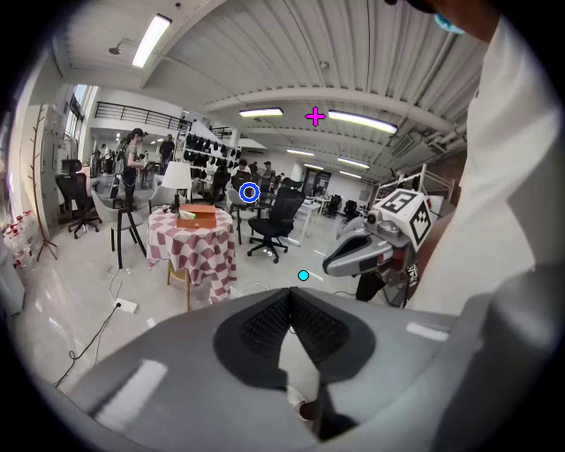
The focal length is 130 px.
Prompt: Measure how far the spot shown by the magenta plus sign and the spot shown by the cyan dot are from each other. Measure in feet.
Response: 11.7 ft

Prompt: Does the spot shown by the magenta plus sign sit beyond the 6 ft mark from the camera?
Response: Yes

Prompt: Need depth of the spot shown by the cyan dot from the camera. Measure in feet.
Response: 5.7 ft

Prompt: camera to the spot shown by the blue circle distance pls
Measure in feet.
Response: 9.3 ft

